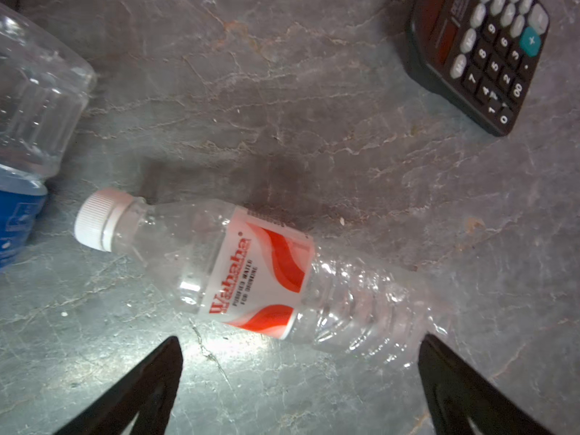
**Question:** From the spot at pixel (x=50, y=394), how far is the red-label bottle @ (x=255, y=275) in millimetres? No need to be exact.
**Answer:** 168

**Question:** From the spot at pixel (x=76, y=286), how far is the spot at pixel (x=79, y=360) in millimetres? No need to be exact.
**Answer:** 47

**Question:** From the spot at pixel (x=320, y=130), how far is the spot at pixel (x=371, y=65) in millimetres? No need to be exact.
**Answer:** 69

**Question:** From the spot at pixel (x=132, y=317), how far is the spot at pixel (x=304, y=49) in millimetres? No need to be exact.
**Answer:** 225

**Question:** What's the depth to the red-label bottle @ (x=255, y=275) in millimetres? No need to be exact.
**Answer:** 126

